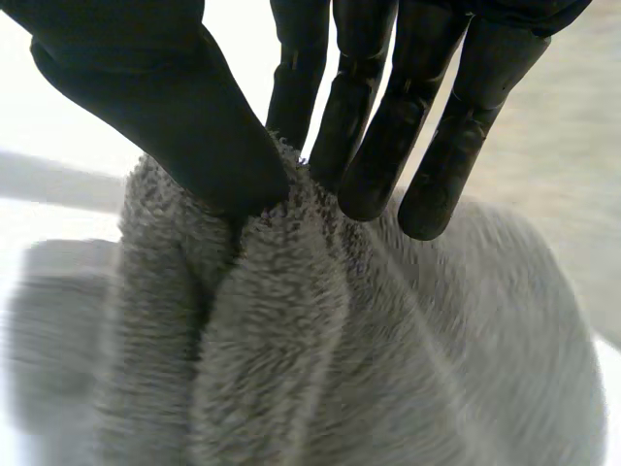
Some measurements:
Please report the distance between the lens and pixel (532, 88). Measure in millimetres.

around 624mm

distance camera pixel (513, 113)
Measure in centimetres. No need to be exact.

around 64cm

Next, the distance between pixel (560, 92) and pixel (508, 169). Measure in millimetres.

around 135mm

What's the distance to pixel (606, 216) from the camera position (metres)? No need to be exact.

around 0.53m

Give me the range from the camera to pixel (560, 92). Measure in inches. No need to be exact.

around 23in

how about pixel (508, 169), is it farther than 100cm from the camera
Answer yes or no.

no

